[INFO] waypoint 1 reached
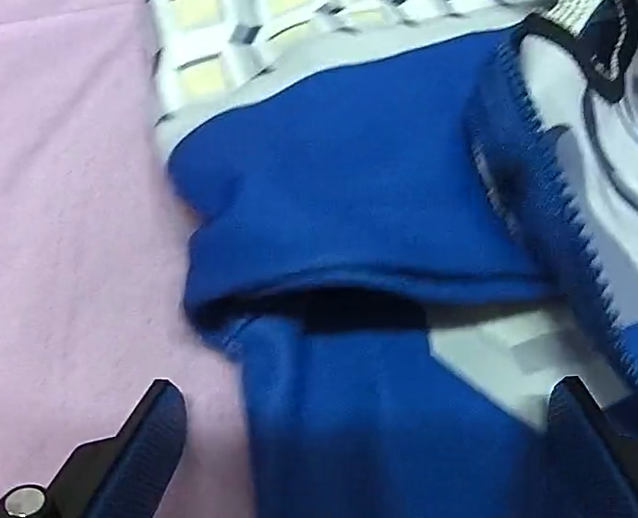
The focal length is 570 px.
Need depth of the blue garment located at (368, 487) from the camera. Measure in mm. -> The depth of the blue garment located at (368, 487) is 106 millimeters.
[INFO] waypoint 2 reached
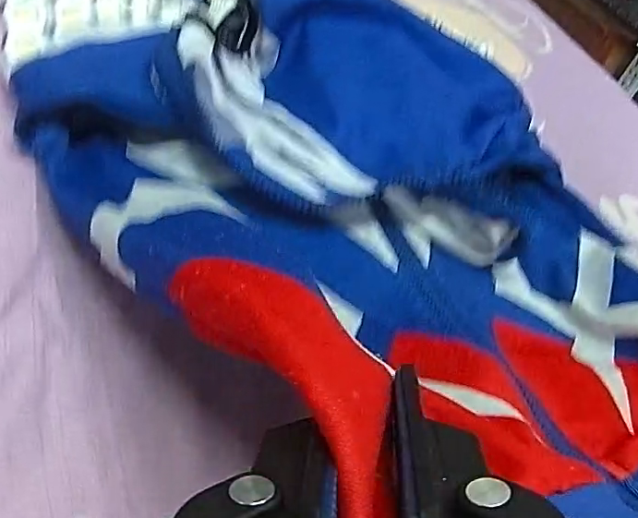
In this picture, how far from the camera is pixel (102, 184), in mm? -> In camera coordinates, pixel (102, 184) has a depth of 223 millimeters.
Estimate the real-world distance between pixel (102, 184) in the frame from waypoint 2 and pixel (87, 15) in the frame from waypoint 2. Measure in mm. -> Between pixel (102, 184) in the frame from waypoint 2 and pixel (87, 15) in the frame from waypoint 2, the distance is 132 millimeters.
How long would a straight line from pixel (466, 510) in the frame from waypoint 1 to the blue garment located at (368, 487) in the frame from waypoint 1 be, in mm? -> A straight line from pixel (466, 510) in the frame from waypoint 1 to the blue garment located at (368, 487) in the frame from waypoint 1 would be 21 millimeters long.
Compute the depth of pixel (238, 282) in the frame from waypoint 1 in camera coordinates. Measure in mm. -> Pixel (238, 282) in the frame from waypoint 1 lies at roughly 111 millimeters from the camera.
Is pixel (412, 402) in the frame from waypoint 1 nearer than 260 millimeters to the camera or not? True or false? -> true
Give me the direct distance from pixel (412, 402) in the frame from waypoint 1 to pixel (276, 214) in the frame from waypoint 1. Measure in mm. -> The real-world distance between pixel (412, 402) in the frame from waypoint 1 and pixel (276, 214) in the frame from waypoint 1 is approximately 48 millimeters.
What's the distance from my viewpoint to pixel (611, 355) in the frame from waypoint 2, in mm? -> Looking through the camera, pixel (611, 355) in the frame from waypoint 2 is about 249 millimeters away.
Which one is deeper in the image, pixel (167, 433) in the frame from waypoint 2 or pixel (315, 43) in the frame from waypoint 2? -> Of the pair pixel (315, 43) in the frame from waypoint 2 and pixel (167, 433) in the frame from waypoint 2, the one farther out is pixel (315, 43) in the frame from waypoint 2.
